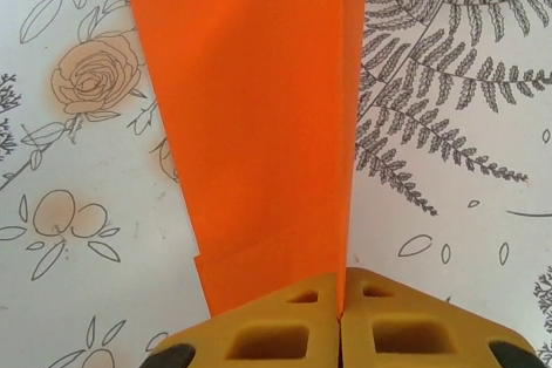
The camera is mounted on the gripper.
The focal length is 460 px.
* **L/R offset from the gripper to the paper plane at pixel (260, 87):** left: 23 millimeters
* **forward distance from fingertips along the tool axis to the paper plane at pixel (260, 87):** 56 millimeters
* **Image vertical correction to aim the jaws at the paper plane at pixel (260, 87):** up
